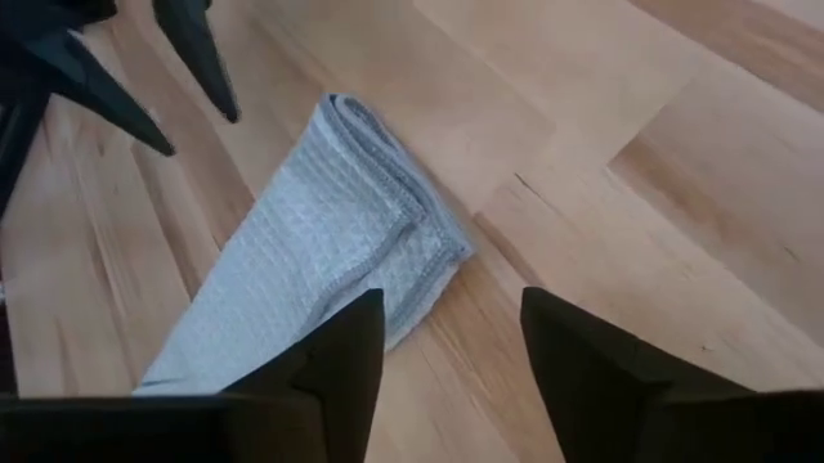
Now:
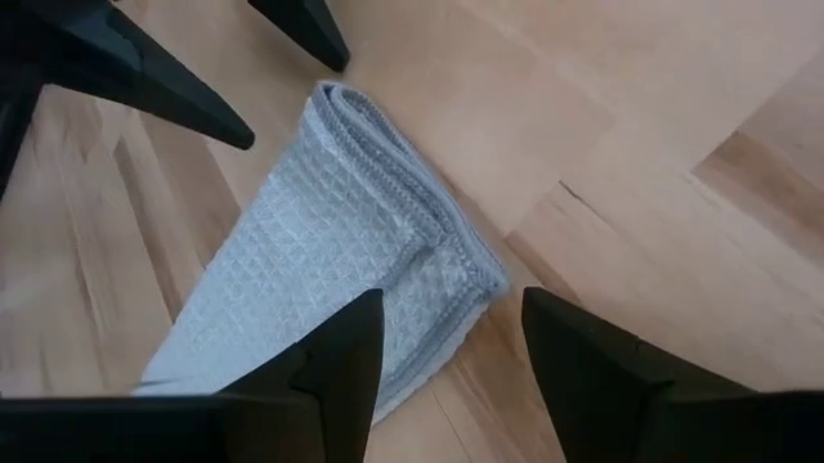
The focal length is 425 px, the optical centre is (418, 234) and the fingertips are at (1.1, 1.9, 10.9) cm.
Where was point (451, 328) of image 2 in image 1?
[429, 285]
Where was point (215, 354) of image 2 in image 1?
[233, 320]
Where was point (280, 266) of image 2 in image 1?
[289, 244]
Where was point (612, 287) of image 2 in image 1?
[551, 253]
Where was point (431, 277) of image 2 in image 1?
[414, 247]
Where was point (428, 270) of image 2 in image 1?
[412, 242]
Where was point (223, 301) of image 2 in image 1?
[240, 274]
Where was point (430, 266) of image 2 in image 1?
[413, 239]
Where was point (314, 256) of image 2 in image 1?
[320, 234]
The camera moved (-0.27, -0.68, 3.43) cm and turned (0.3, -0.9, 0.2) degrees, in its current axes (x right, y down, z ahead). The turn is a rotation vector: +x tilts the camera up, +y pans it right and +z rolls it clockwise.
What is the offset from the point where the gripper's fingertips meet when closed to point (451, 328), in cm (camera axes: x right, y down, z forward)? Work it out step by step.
In image 1: (429, 285)
Lens distortion: small
Corrected for the turn = (429, 285) rotated by (-0.3, 0.9, -0.2) degrees = (436, 287)
Disparity in y = 287 - 328 = -41 px
Pixels from centre = 287 - 234 = 53 px
Depth = (focal length * move down - pixels from centre * move ahead) / disparity = (425 * (-0.68) - 53 * 3.43) / (-41) = (-289 - 181.79) / (-41) = -470.79 / (-41) = 11.5 cm
Right of the camera = (x - centre x) * depth / focal length = (451 - 418) * 11.5 / 425 = 0.9 cm
Down from the camera = (y - centre y) * depth / focal length = (328 - 234) * 11.5 / 425 = 2.5 cm
Offset = (right, down, depth) - fingertips = (0.9, 2.5, 11.5) - (1.1, 1.9, 10.9) = (-0.2, 0.6, 0.6) cm
Between the fingers? yes
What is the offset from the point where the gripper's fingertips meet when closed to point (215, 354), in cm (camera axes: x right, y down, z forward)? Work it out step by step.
In image 1: (233, 320)
Lens distortion: small
Corrected for the turn = (233, 320) rotated by (-0.3, 0.9, -0.2) degrees = (241, 322)
Disparity in y = 322 - 354 = -32 px
Pixels from centre = 322 - 234 = 88 px
Depth = (focal length * move down - pixels from centre * move ahead) / disparity = (425 * (-0.68) - 88 * 3.43) / (-32) = (-289 - 301.84) / (-32) = -590.84 / (-32) = 18.5 cm
Right of the camera = (x - centre x) * depth / focal length = (215 - 418) * 18.5 / 425 = -8.8 cm
Down from the camera = (y - centre y) * depth / focal length = (354 - 234) * 18.5 / 425 = 5.2 cm
Offset = (right, down, depth) - fingertips = (-8.8, 5.2, 18.5) - (1.1, 1.9, 10.9) = (-9.9, 3.3, 7.6) cm
Between the fingers? no
